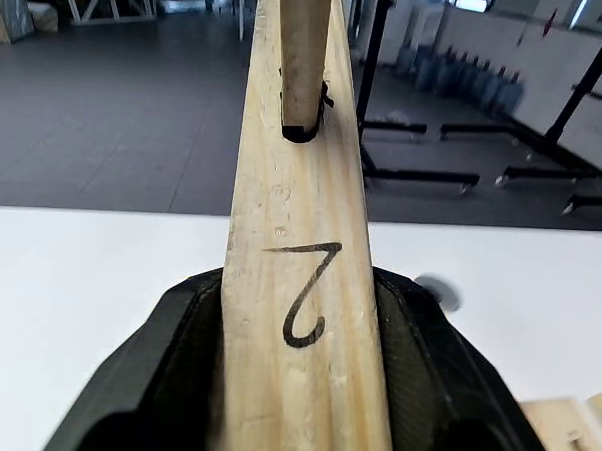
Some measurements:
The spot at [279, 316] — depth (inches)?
around 2.9 inches
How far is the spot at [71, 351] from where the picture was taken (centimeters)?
around 25.6 centimeters
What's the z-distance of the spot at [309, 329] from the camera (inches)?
around 2.8 inches
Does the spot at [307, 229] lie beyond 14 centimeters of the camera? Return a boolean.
false
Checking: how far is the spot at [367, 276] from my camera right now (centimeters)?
around 7.8 centimeters
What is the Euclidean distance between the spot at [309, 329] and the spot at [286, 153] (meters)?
around 0.055 meters
